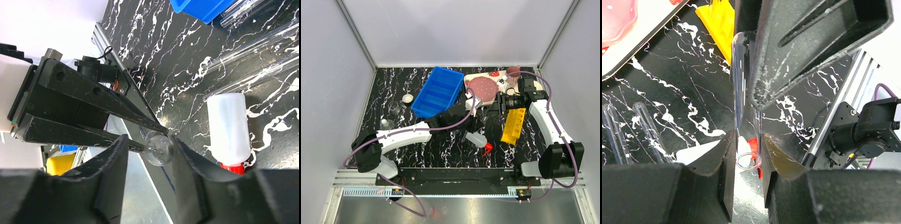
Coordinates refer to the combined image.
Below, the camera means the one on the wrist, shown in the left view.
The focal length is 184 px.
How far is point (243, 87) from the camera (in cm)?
30.7
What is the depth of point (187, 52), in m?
0.40
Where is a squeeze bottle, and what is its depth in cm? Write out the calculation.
Location: (227, 127)
Endpoints: (210, 136), (248, 132)
Size in pixels = sqrt((248 - 210)^2 + (136 - 132)^2) = 38 px
True size ≈ 5.9 cm
Distance = focal length * true size / size in pixels = 184 * 5.9 / 38 = 28.6 cm
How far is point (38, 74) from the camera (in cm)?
14.2
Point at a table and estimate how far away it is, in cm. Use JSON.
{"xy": [154, 56], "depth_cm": 48.7}
